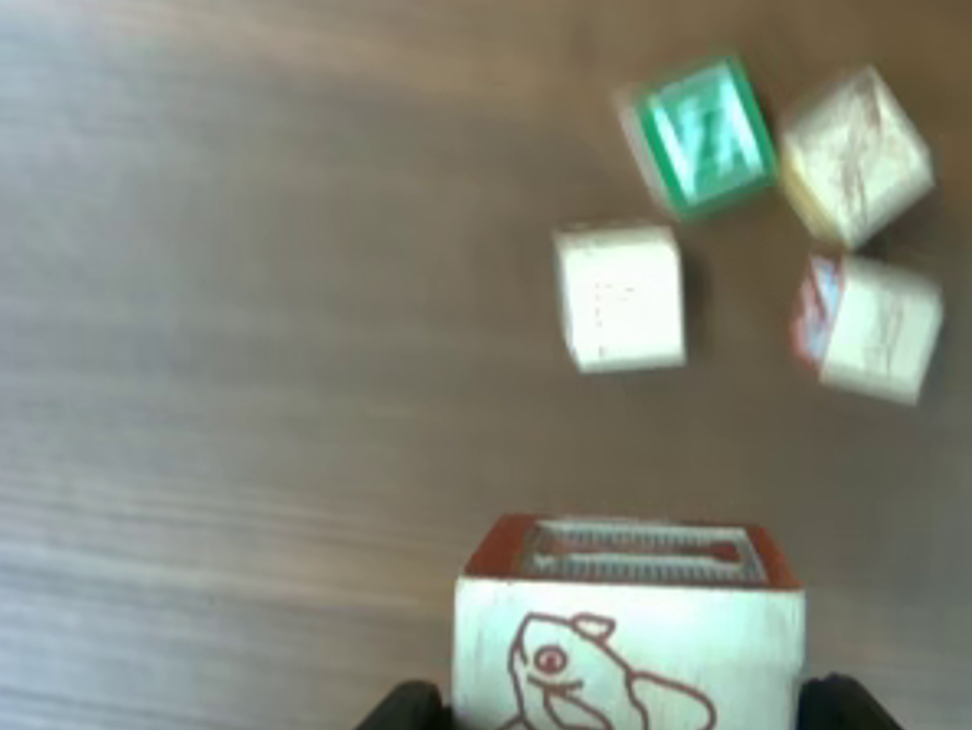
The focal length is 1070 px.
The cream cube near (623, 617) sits 0.087 metres from the camera.
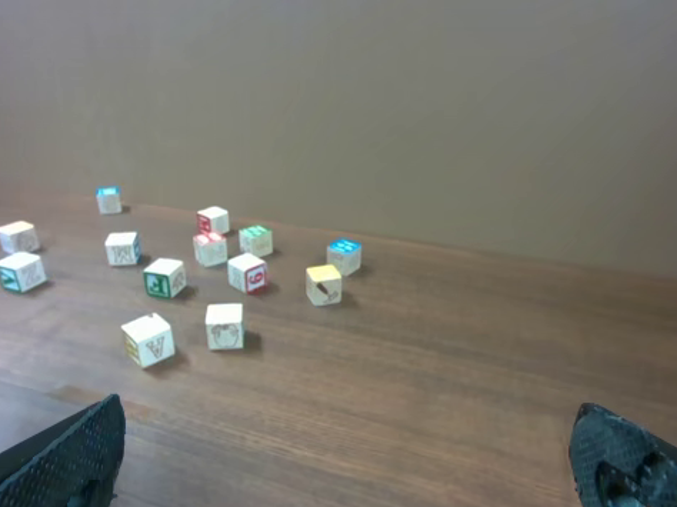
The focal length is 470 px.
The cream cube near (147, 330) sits 0.382 metres from the camera.
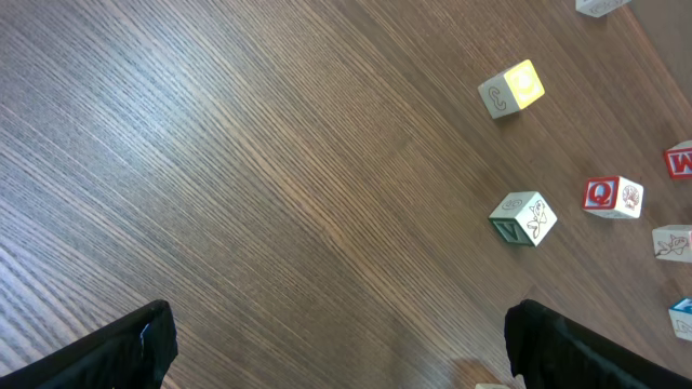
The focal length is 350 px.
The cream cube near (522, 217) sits 0.257 metres from the camera.
